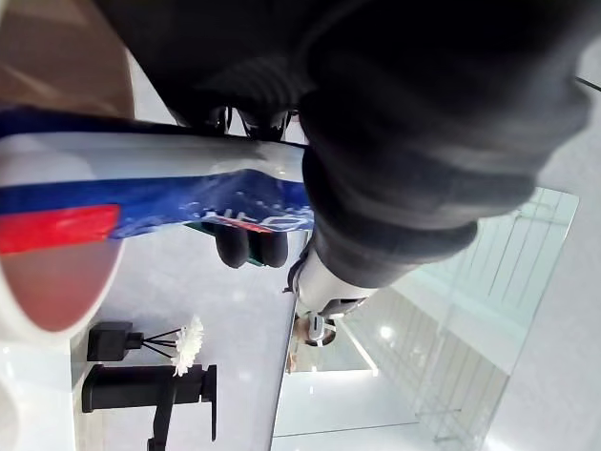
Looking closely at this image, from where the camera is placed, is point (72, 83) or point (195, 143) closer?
point (195, 143)

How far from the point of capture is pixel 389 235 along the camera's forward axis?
0.253 ft

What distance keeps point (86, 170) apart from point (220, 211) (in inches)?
1.49

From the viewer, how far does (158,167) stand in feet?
0.260

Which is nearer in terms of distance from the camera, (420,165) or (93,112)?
(420,165)

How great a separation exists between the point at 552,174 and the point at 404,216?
81.3cm

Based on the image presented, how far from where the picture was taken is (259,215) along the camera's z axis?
108 millimetres

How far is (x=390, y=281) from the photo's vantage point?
0.349ft

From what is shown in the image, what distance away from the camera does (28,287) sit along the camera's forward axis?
10.6cm

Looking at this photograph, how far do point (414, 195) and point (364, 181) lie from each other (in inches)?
0.46

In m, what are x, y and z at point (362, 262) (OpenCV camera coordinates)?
(0.020, 0.012, 0.093)

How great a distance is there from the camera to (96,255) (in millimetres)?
129

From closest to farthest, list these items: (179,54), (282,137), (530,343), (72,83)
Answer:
1. (179,54)
2. (282,137)
3. (72,83)
4. (530,343)

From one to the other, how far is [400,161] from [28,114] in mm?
80

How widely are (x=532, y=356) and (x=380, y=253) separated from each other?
1.029m

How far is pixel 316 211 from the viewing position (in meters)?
0.084

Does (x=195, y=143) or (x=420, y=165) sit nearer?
(x=420, y=165)

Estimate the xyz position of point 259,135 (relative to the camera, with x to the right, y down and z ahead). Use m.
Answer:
(-0.014, -0.031, 0.103)

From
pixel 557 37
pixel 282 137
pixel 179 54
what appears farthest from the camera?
pixel 282 137

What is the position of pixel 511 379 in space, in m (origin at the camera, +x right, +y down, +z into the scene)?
(0.620, 0.453, 0.824)

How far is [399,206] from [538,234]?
0.879 meters

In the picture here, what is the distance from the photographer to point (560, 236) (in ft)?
2.351

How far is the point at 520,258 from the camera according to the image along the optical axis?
0.756m
